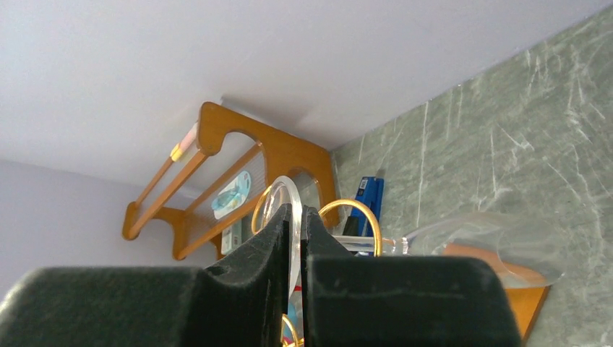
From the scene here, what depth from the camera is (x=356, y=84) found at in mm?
536

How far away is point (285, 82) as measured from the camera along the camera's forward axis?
0.536 meters

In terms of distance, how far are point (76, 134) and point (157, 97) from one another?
26.4 cm

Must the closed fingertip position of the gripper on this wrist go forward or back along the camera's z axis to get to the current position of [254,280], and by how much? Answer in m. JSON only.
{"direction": "back", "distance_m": 0.088}

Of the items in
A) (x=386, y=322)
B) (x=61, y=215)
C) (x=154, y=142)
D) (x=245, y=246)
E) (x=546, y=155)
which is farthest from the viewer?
(x=61, y=215)

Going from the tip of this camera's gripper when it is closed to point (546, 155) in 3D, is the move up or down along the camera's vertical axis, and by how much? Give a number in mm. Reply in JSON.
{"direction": "up", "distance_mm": 41}

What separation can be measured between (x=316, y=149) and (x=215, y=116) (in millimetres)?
241

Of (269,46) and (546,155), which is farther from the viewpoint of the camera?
(269,46)

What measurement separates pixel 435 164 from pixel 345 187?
0.671 ft

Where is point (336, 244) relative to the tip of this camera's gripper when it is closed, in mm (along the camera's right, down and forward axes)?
(13, 4, -53)

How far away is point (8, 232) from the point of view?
726mm

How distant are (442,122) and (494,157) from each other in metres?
0.112

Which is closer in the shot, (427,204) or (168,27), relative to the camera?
(168,27)

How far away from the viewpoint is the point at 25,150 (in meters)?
0.738

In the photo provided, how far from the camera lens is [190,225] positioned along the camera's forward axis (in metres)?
0.878

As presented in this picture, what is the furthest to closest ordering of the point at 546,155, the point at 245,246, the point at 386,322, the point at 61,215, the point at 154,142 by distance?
the point at 61,215 → the point at 154,142 → the point at 546,155 → the point at 245,246 → the point at 386,322

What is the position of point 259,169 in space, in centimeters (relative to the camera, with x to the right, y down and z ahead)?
(-10.8, -0.5, 64.7)

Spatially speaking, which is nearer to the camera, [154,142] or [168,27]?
[168,27]

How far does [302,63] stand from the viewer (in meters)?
0.496

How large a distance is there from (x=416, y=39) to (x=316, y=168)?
32.5 centimetres

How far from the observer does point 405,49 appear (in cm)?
46.6

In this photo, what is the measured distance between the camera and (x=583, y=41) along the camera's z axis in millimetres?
402

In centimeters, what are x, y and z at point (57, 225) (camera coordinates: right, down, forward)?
(-64.7, 13.5, 78.8)

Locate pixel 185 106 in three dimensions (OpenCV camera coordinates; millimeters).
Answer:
(-242, -125, 597)

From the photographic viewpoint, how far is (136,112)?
613 millimetres

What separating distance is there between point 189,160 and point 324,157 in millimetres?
293

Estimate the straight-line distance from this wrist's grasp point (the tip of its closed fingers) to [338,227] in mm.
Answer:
514
